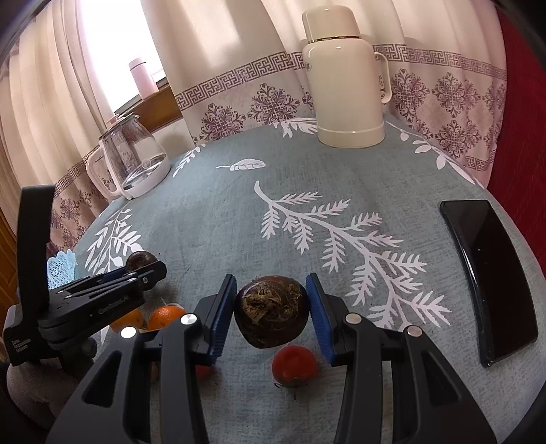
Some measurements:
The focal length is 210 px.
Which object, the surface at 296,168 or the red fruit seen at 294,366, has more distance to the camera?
The surface at 296,168

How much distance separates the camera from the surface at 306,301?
4.1in

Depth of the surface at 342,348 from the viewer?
2.5in

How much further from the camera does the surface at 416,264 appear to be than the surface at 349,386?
3.7in

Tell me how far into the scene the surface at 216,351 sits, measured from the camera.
2.6in

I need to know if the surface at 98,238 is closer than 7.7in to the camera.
Nope

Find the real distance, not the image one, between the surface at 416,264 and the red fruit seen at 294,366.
4.8in

